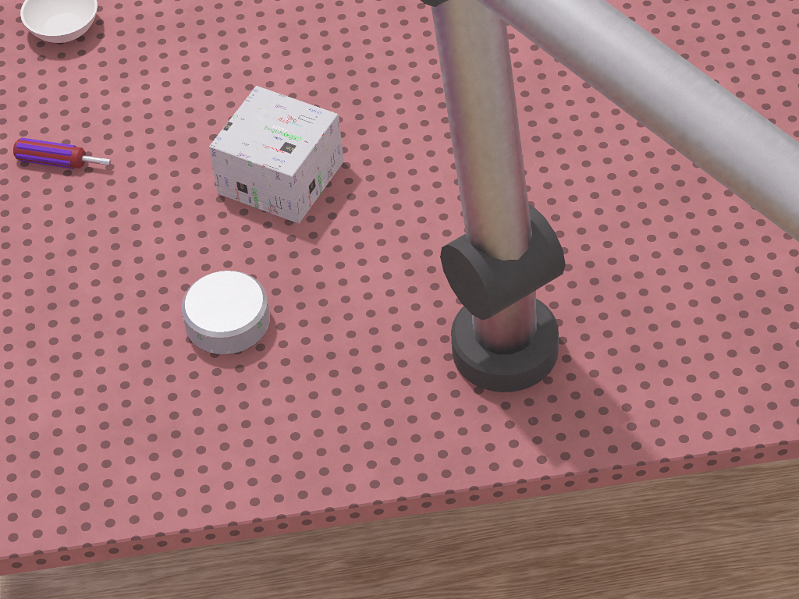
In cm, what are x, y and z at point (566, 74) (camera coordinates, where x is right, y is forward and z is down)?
(18.1, 229.6, -24.5)

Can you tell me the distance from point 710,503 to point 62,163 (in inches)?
44.49

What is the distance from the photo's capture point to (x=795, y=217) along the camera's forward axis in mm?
1569

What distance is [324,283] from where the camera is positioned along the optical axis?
2130 mm

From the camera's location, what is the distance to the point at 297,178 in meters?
2.139

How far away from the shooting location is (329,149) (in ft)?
7.177

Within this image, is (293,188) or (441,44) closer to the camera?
(441,44)

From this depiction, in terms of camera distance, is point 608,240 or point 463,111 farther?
point 608,240

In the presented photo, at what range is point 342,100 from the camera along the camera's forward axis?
7.517 ft

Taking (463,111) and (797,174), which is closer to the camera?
(797,174)

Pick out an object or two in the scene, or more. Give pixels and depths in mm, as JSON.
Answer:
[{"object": "bowl", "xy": [58, 18], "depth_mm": 2392}, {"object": "box", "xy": [277, 154], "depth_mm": 2145}]

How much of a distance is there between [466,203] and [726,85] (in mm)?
511

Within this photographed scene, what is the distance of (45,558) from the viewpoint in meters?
1.954

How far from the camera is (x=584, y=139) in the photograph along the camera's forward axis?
223.4 centimetres

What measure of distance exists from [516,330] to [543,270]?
0.083m

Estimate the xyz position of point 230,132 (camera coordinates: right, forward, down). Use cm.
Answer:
(-17.3, 216.8, -17.1)

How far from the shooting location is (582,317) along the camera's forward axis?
6.838ft

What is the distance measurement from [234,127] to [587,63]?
0.625m
